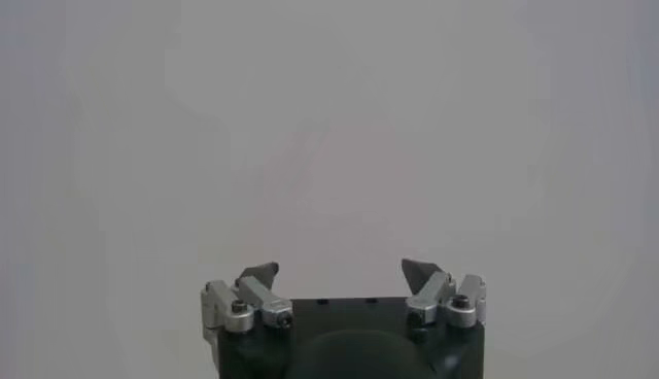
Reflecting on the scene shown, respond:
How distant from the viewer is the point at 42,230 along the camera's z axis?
0.582 m

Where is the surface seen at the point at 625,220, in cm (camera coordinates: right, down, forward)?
(34.6, 3.0, 39.6)

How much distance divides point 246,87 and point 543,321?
51.2 centimetres

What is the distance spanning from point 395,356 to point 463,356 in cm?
3.0

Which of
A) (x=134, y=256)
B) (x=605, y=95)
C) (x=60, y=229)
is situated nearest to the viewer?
(x=605, y=95)

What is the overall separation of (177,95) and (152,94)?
0.049 m

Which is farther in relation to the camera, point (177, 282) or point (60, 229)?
point (60, 229)

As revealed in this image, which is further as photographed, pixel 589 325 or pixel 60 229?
pixel 60 229

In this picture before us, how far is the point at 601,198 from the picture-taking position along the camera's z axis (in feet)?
1.324

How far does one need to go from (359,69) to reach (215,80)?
9.47 inches

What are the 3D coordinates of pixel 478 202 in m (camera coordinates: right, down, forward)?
(0.186, 0.009, 0.430)

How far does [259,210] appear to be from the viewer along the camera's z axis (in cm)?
48.1

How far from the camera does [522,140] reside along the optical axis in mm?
432

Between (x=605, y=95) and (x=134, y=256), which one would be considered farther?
(x=134, y=256)

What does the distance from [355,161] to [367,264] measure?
5.49 inches

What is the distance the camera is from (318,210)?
18.37 inches

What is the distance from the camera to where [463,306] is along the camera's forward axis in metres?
0.152

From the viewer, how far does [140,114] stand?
57.7 centimetres

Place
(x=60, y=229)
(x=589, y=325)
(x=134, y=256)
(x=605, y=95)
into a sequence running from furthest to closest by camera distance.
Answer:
(x=60, y=229) → (x=134, y=256) → (x=605, y=95) → (x=589, y=325)

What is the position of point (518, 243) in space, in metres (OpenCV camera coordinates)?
(0.228, 0.059, 0.412)

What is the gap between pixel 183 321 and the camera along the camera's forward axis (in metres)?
0.479

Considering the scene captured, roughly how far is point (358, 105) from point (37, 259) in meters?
0.598

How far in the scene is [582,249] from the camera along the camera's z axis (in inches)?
15.66
